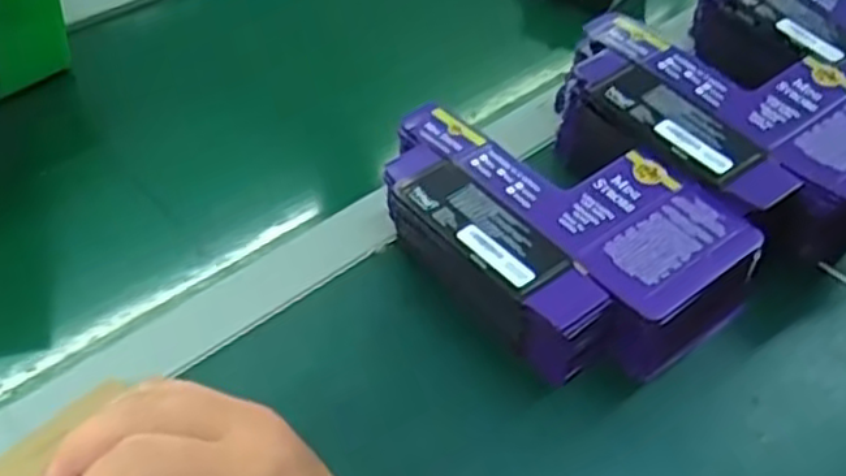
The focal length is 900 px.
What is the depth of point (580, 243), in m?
0.505
